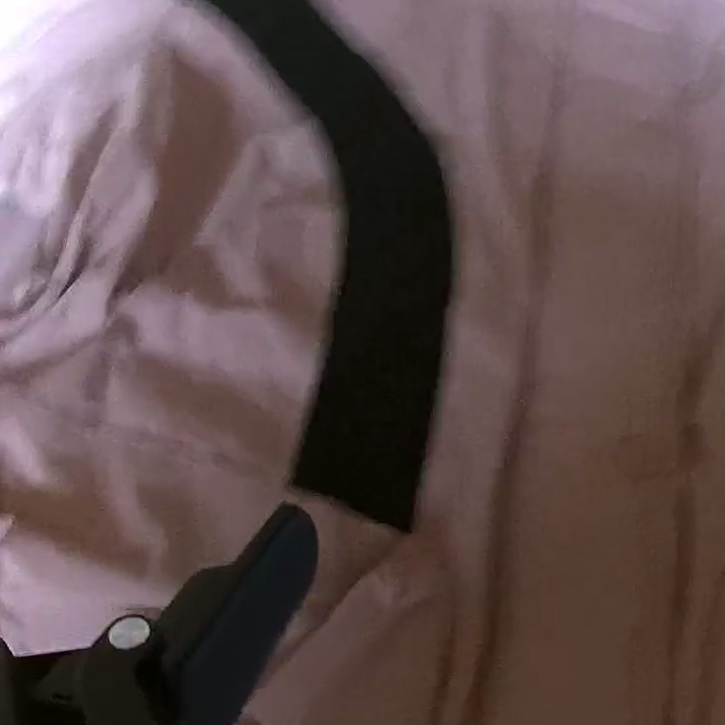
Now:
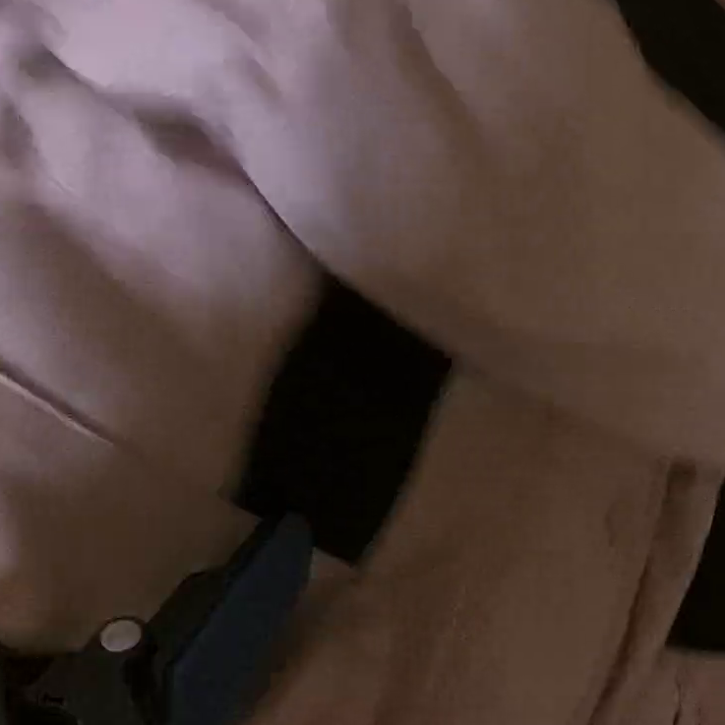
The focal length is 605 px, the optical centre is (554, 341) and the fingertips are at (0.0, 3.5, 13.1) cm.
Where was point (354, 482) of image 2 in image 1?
[384, 464]
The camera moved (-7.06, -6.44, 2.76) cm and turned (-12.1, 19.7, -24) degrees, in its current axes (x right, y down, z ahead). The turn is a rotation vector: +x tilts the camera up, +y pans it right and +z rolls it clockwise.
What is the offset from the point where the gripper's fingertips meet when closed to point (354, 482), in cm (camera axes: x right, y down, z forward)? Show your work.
Match in image 1: (384, 464)
Lens distortion: small
With the camera's turn undone = (384, 464) rotated by (12.1, -19.7, 24) degrees = (116, 205)
Shift in y = 205 − 482 = -277 px
Pixels from centre = 205 − 341 = -136 px
Depth = (focal length × move down − pixels from centre × move ahead) / shift = (605 × (-6.44) − (-136) × 2.76) / (-277) = (-3896.2 − (-375.36)) / (-277) = -3520.84 / (-277) = 12.7 cm
Right of the camera ≈ -4.5 cm
Down from the camera ≈ 3.2 cm
From the fingertips = (right, down, depth) − fingertips = (-4.5, 3.2, 12.7) − (0.0, 3.5, 13.1) = (-4.5, -0.3, -0.4) cm
Would closing now pinch that exact spot? maybe
